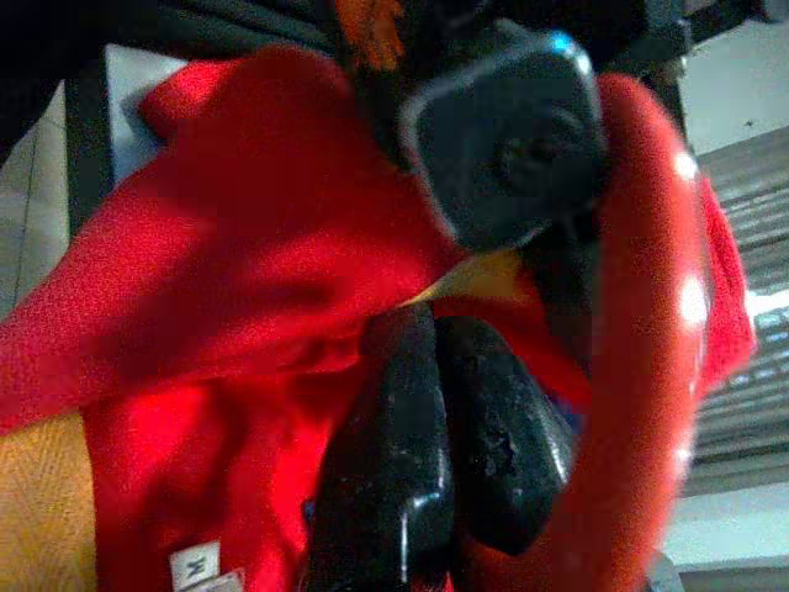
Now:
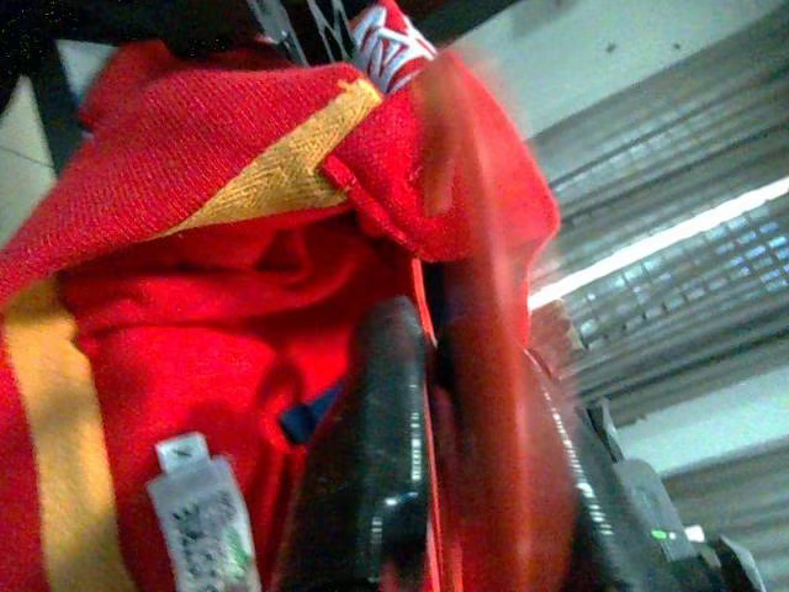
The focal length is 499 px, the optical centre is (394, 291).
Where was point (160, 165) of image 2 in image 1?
moved
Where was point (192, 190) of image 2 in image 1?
moved
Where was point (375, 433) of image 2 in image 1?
on the gripper
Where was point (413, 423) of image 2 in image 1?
on the gripper
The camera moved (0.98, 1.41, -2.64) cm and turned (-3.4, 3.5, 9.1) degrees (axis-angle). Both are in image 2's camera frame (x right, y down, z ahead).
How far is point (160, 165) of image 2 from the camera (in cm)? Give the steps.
Match in image 1: it moved, so can't triangulate
Depth: about 10.5 cm
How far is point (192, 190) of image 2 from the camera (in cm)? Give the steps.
Match in image 1: it moved, so can't triangulate
Depth: about 10.5 cm
